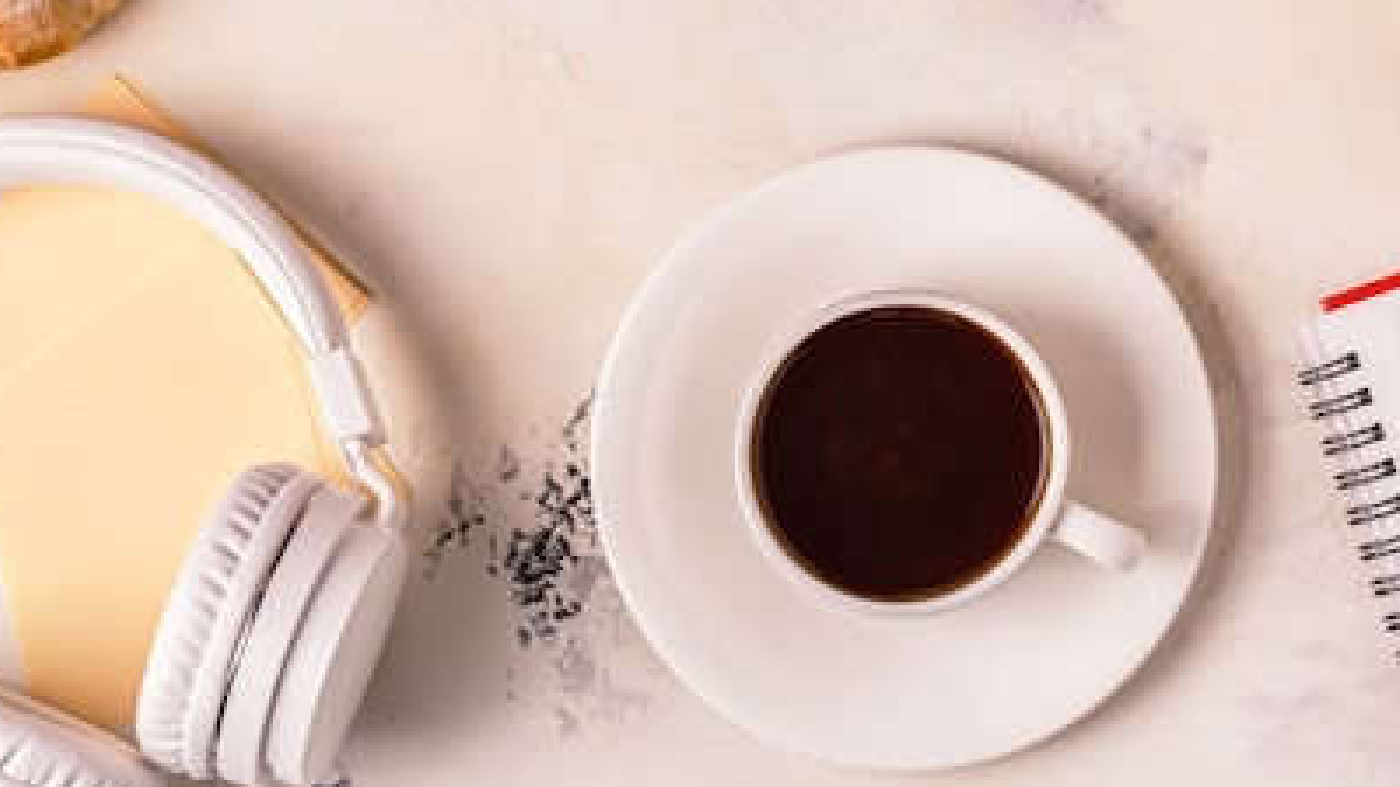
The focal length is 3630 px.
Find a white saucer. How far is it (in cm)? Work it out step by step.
Pixel: (985, 638)
Edge pixels: (747, 729), (1062, 190)
Apparent size = sqrt((1062 - 747)**2 + (729 - 190)**2) = 624 px
Actual size ~ 14.7 cm
Depth = focal length * actual size / apparent size = 3630 * 14.7 / 624 = 85.5 cm
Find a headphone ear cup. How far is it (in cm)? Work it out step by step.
Pixel: (271, 631)
Edge pixels: (204, 778), (334, 487)
Apparent size = sqrt((334 - 204)**2 + (778 - 487)**2) = 319 px
Actual size ~ 7.1 cm
Depth = focal length * actual size / apparent size = 3630 * 7.1 / 319 = 80.8 cm
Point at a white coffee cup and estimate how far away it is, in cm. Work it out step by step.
Pixel: (911, 456)
Edge pixels: (747, 400), (1146, 540)
Apparent size = sqrt((1146 - 747)**2 + (540 - 400)**2) = 423 px
Actual size ~ 9.8 cm
Depth = focal length * actual size / apparent size = 3630 * 9.8 / 423 = 84.1 cm
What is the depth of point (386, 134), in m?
0.879
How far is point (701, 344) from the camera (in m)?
0.855
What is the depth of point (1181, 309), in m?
0.863
